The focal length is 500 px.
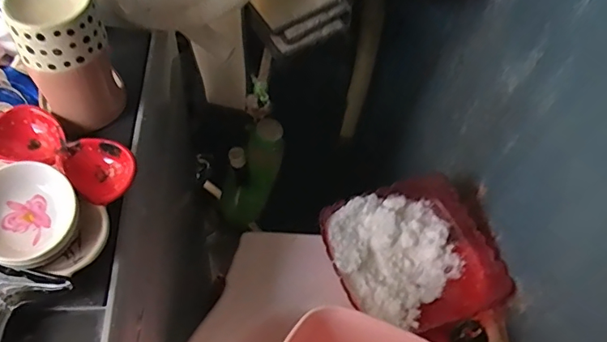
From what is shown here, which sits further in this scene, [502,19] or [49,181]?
[502,19]

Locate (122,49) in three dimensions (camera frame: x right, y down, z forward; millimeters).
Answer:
(-196, -129, 529)

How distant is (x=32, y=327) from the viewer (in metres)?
0.384

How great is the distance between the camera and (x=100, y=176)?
0.433 meters

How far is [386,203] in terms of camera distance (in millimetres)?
700

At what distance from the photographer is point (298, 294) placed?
65.7cm

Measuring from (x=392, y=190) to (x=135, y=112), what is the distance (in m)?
0.372

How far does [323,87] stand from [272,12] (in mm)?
347

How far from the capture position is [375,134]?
3.564ft

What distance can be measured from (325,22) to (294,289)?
35.2cm

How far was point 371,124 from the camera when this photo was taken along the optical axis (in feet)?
3.494

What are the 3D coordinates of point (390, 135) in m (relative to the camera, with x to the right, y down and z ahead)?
(0.168, -0.066, 1.092)

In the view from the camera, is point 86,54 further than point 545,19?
No

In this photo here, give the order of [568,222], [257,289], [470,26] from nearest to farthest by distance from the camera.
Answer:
[568,222] < [257,289] < [470,26]

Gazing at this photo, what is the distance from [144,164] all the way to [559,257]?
0.449 meters

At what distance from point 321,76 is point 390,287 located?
44.8 centimetres

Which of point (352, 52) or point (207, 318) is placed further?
point (352, 52)

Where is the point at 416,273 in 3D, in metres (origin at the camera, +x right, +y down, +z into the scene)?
(0.146, 0.140, 0.687)

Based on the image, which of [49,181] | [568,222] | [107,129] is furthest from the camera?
[568,222]

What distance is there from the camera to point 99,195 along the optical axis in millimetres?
419

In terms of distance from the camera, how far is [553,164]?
605 mm

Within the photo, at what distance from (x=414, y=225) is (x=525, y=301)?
15.7 centimetres

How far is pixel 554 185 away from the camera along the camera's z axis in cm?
60.0
